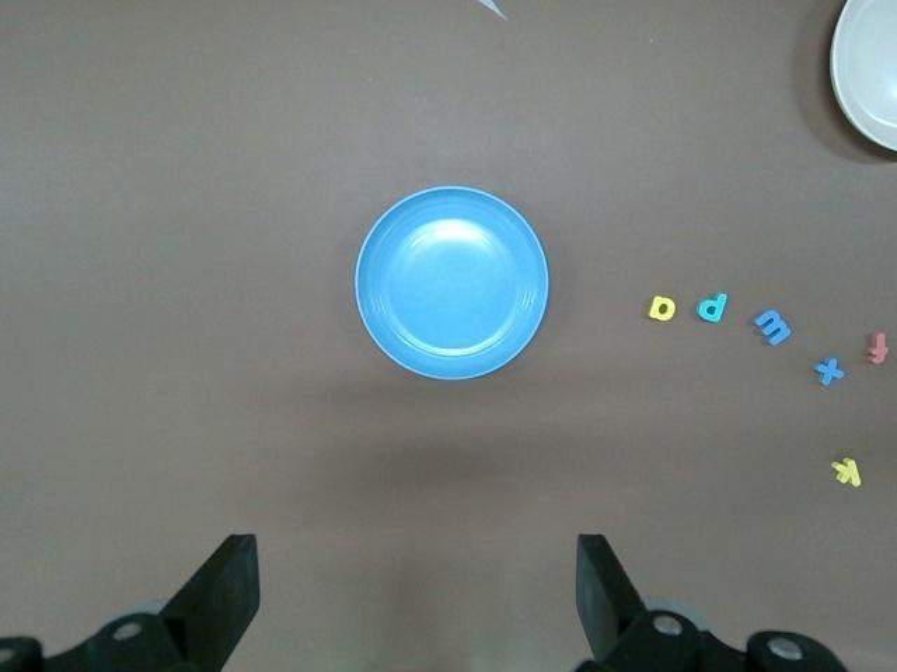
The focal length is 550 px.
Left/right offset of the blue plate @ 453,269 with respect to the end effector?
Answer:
1.0 centimetres right
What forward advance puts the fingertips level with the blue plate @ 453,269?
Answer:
around 41.4 centimetres
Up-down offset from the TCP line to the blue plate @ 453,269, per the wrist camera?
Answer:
10.2 centimetres up
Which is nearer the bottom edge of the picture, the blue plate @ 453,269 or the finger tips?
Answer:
the finger tips
